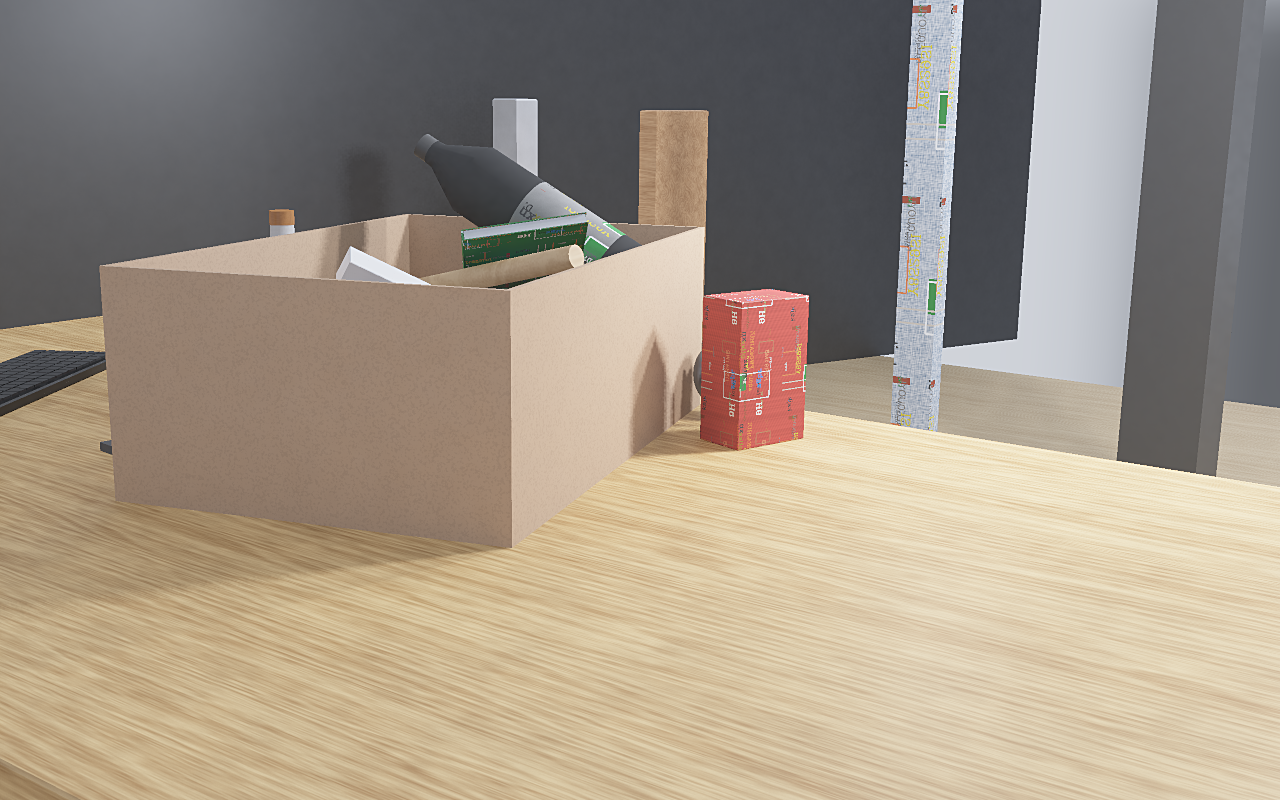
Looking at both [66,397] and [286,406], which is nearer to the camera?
[286,406]

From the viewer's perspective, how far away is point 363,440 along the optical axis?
3.997 ft

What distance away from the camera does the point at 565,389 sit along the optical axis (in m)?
1.289

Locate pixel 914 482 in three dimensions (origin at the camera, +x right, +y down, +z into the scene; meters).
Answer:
(0.276, 0.083, 1.414)

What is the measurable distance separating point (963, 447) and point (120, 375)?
878 millimetres

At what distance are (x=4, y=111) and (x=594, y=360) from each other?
134.64 inches

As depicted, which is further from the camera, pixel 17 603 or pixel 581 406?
pixel 581 406

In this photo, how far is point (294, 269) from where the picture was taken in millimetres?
1567

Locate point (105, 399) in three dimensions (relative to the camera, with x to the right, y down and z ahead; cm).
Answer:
(-65.8, -0.1, 173.3)

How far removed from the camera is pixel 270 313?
122.1cm

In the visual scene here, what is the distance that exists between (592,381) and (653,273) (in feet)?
0.690

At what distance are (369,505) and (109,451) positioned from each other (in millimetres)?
407

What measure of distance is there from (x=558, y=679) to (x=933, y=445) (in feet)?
2.463

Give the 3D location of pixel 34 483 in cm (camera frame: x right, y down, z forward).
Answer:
(-58.8, 8.1, 136.7)

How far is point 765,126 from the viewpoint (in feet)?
18.630

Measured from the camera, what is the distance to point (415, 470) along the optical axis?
1.208 metres

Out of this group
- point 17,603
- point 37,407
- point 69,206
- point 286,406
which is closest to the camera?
point 17,603

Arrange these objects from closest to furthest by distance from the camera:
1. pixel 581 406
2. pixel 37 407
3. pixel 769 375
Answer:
pixel 581 406 < pixel 769 375 < pixel 37 407

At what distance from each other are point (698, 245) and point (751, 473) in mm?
362

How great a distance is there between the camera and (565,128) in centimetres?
517.6

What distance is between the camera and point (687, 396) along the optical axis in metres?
1.693

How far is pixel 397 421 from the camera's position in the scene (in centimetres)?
120.4

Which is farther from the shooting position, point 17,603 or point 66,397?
point 66,397
